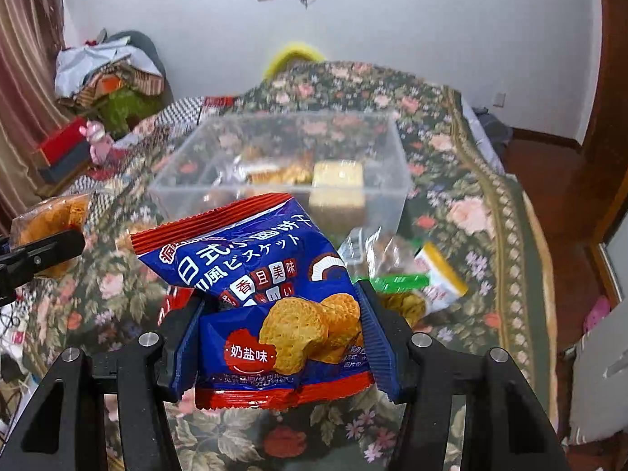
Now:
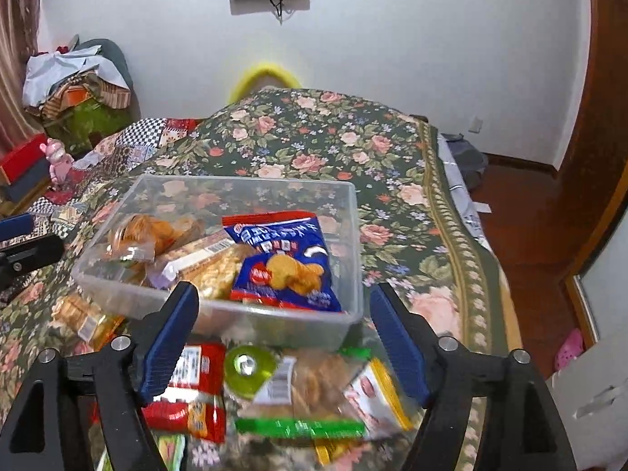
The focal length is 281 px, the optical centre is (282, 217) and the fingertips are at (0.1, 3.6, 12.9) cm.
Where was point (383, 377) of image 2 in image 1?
[436, 257]
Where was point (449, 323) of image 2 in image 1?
[483, 222]
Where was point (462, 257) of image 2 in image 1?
[489, 180]
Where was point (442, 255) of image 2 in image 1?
[471, 178]
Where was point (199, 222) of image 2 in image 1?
[260, 151]
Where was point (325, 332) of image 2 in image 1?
[383, 208]
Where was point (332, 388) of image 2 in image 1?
[397, 256]
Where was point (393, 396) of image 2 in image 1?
[447, 270]
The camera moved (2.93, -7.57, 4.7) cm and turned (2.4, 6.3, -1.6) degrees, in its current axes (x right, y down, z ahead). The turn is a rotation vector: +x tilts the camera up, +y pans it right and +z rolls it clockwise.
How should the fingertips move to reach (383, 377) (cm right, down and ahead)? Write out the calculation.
In image 1: (436, 257)
Lens distortion: too large to triangulate
Depth: about 17.8 cm
Right of the camera: about 7.7 cm
Down from the camera: about 12.1 cm
From the fingertips = (right, down, depth) - fingertips = (7.7, 12.1, 17.8) - (0.1, 3.6, 12.9) = (7.6, 8.5, 4.9) cm
Between the fingers? no
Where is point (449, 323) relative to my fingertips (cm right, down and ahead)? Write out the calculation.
In image 1: (483, 222)
Lens distortion: too large to triangulate
Depth: about 21.3 cm
Right of the camera: about 15.5 cm
Down from the camera: about 9.8 cm
From the fingertips = (right, down, depth) - fingertips = (15.5, 9.8, 21.3) - (0.1, 3.6, 12.9) = (15.4, 6.2, 8.4) cm
Between the fingers? no
